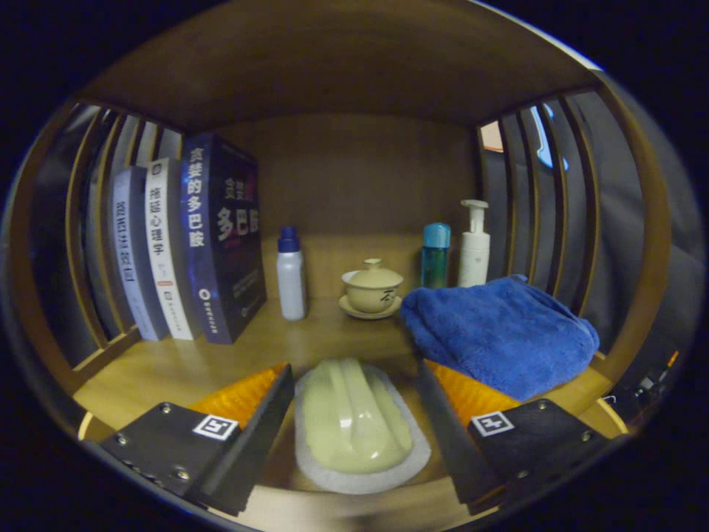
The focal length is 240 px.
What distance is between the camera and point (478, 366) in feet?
0.437

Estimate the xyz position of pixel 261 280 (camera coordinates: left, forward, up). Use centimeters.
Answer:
(14.7, 36.3, -2.5)

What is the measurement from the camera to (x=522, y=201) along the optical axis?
28.4 centimetres

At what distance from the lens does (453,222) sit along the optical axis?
0.386 m

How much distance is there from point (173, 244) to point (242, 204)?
11.3cm

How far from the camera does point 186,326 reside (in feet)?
0.751

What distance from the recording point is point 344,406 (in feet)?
0.329

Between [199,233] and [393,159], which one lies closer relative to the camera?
[199,233]

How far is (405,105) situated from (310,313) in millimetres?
395

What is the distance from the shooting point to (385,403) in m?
0.108

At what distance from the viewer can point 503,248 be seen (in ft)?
1.127

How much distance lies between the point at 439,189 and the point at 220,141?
1.098 ft

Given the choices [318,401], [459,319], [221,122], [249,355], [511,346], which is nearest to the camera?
[318,401]

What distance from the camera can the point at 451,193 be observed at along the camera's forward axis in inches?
14.73

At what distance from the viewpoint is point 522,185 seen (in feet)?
0.912

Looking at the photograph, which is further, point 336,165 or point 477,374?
point 336,165

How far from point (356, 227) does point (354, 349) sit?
0.706 feet

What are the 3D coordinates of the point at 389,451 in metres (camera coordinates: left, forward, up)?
(-0.016, 0.079, -0.098)

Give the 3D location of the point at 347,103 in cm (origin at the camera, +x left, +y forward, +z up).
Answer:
(1.2, 29.3, 29.1)

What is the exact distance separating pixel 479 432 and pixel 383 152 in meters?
0.404

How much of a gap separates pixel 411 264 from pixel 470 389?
1.012 ft

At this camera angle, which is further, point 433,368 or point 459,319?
point 459,319

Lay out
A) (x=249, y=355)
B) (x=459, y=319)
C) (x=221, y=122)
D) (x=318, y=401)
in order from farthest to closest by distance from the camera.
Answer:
(x=221, y=122)
(x=249, y=355)
(x=459, y=319)
(x=318, y=401)
